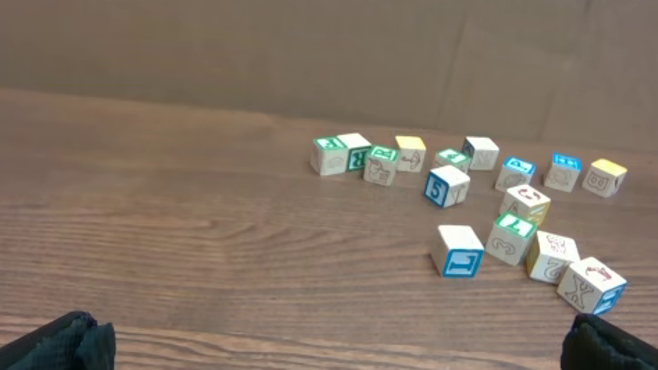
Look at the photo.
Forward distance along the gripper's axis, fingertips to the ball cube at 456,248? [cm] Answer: 22 centimetres.
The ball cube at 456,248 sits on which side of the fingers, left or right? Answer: Right.
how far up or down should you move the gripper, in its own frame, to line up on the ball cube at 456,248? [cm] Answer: Down: 13 centimetres.
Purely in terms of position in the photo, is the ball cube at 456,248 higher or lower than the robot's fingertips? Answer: Higher.
